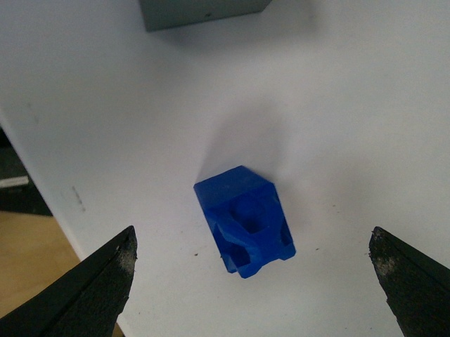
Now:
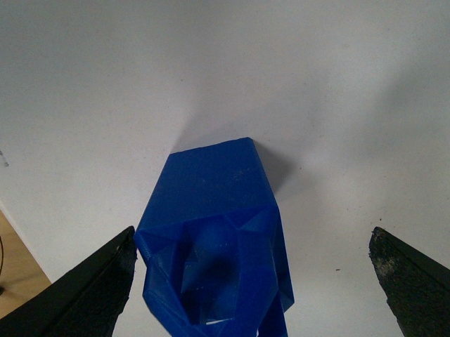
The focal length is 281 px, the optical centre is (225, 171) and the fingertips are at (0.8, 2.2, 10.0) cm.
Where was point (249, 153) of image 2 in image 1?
[246, 170]
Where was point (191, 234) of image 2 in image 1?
[233, 207]
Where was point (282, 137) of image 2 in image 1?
[261, 162]
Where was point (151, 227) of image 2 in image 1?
[213, 206]
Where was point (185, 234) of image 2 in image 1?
[231, 207]
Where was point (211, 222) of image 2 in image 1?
[243, 197]
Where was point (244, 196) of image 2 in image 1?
[255, 185]
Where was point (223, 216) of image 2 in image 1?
[248, 192]
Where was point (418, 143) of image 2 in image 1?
[344, 154]
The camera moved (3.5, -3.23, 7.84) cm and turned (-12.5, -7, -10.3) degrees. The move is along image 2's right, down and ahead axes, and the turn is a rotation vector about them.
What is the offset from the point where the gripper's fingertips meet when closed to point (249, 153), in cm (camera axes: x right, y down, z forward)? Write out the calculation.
Match in image 1: (246, 170)
Lens distortion: small
With the camera's turn undone = (246, 170) rotated by (12.5, 7, 10.3) degrees = (287, 115)
Parallax in x = 287 - 249 = 38 px
Pixels from centre = 287 - 225 = 62 px
Depth = (focal length × move right - pixels from centre × move ahead) / parallax = (281 × 3.5 - 62 × 7.84) / 38 = (983.5 - 486.08) / 38 = 497.42 / 38 = 13.1 cm
Right of the camera = (x - centre x) × depth / focal length = (249 - 225) × 13.1 / 281 = 1.1 cm
Down from the camera = (y - centre y) × depth / focal length = (153 - 171) × 13.1 / 281 = -0.8 cm
From the fingertips = (right, down, depth) - fingertips = (1.1, -0.8, 13.1) - (0.8, 2.2, 10.0) = (0.3, -3.0, 3.1) cm
Is that point where the fingertips would close? no
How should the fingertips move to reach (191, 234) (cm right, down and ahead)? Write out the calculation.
Match in image 1: (233, 207)
Lens distortion: small
With the camera's turn undone = (233, 207) rotated by (12.5, 7, 10.3) degrees = (266, 150)
Parallax in y = 150 - 234 = -84 px
Pixels from centre = 150 - 171 = -21 px
Depth = (focal length × move down - pixels from centre × move ahead) / parallax = (281 × (-3.23) - (-21) × 7.84) / (-84) = (-907.63 - (-164.64)) / (-84) = -742.99 / (-84) = 8.8 cm
Right of the camera = (x - centre x) × depth / focal length = (191 - 225) × 8.8 / 281 = -1.1 cm
Down from the camera = (y - centre y) × depth / focal length = (234 - 171) × 8.8 / 281 = 2.0 cm
From the fingertips = (right, down, depth) - fingertips = (-1.1, 2.0, 8.8) - (0.8, 2.2, 10.0) = (-1.9, -0.2, -1.2) cm
Is that point where the fingertips would close? yes
